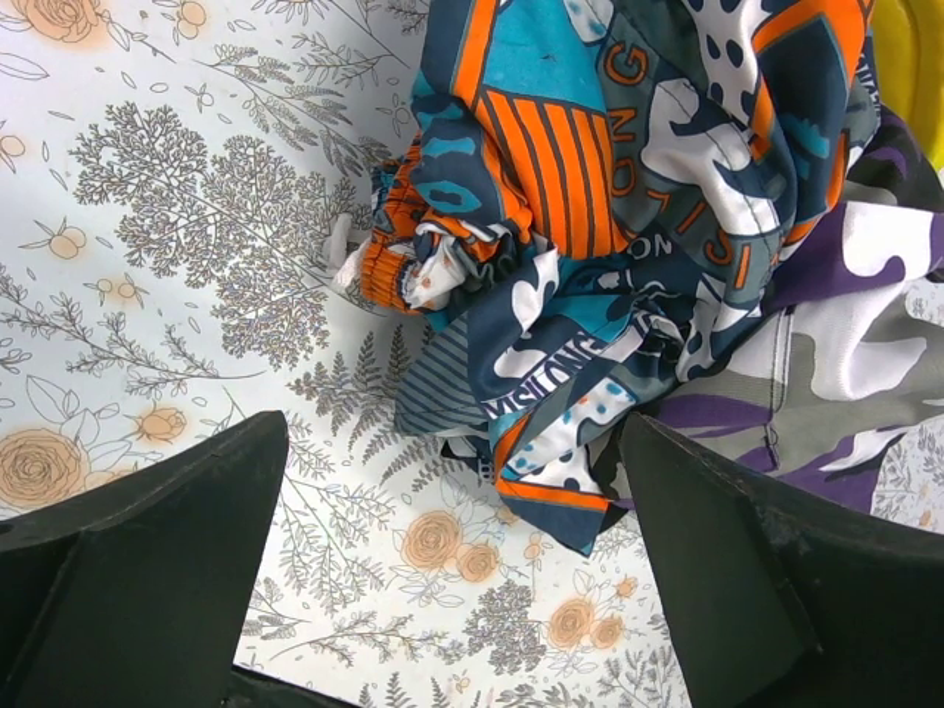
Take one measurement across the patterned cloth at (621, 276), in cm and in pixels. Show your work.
Actual span ≈ 24.8 cm
Edge pixels: (363, 276), (922, 276)
Apparent span = 922 - 363 = 559 px
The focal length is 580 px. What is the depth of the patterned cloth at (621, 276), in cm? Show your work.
Depth = focal length × actual span / apparent span = 580 × 24.8 / 559 = 25.7 cm
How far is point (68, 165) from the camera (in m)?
0.251
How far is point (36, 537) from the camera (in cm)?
7.0
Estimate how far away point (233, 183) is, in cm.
28.1
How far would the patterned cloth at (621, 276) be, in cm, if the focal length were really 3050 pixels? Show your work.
Depth = focal length × actual span / apparent span = 3050 × 24.8 / 559 = 135.3 cm
